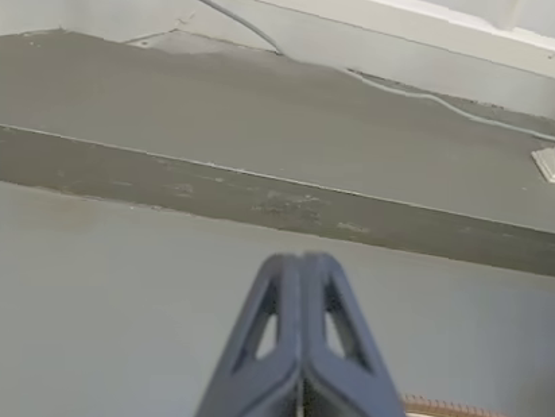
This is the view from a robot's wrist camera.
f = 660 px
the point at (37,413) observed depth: 55.2 cm.
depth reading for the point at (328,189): 79.9 cm.
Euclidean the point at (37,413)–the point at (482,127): 79.5 cm.
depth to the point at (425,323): 77.1 cm.
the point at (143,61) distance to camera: 91.0 cm.
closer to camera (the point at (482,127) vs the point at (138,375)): The point at (138,375).
